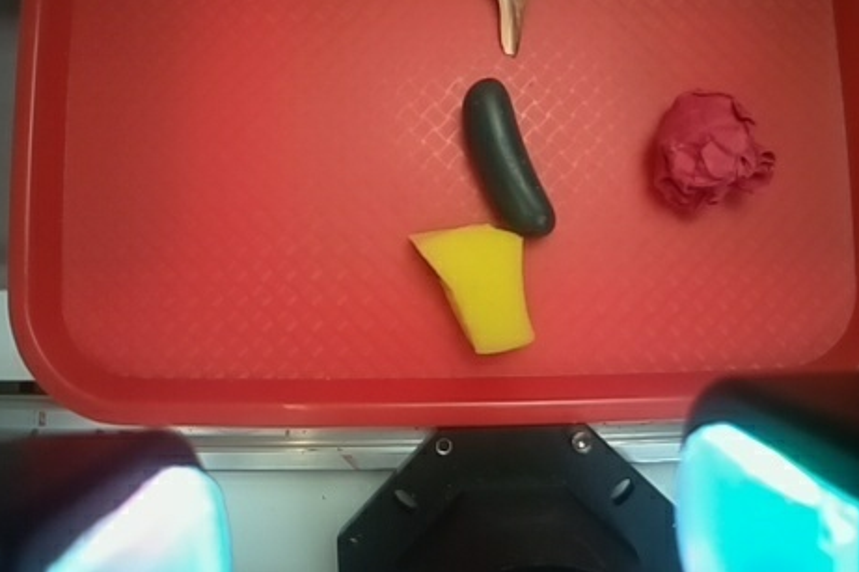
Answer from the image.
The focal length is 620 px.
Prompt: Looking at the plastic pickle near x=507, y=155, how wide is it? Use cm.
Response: 2.4cm wide.

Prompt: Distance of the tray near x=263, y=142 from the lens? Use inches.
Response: 11.1in, roughly.

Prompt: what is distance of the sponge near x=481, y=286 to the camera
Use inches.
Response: Around 9.8in.

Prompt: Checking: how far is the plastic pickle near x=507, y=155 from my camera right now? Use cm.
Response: I'd say 26.0cm.

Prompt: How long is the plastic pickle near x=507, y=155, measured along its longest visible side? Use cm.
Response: Maybe 7.0cm.

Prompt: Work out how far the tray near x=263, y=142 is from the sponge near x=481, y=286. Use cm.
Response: Looks like 12.1cm.

